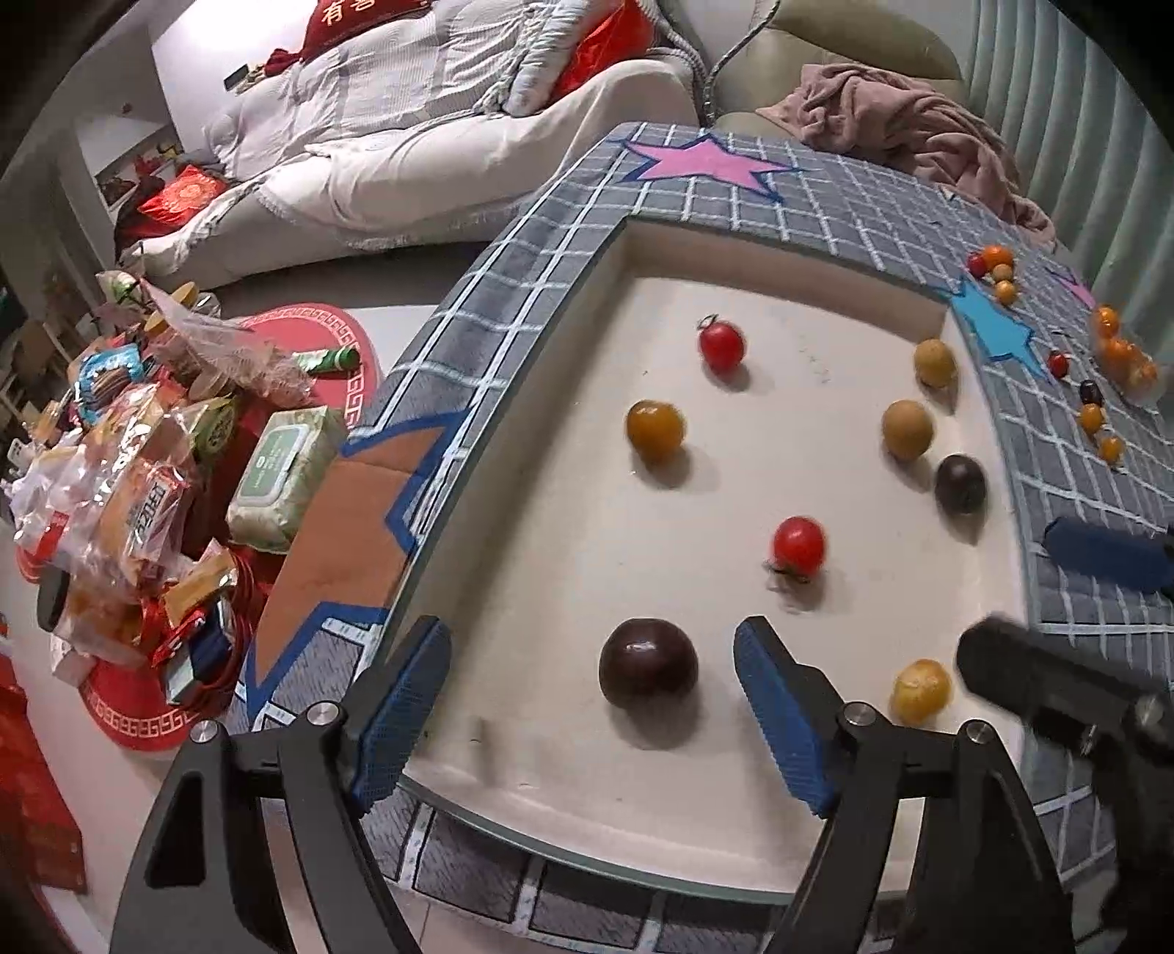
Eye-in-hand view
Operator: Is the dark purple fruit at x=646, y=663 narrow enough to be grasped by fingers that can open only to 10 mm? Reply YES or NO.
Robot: NO.
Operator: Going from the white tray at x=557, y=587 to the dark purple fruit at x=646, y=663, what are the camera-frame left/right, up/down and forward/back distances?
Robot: Right 27 mm, down 15 mm, back 35 mm.
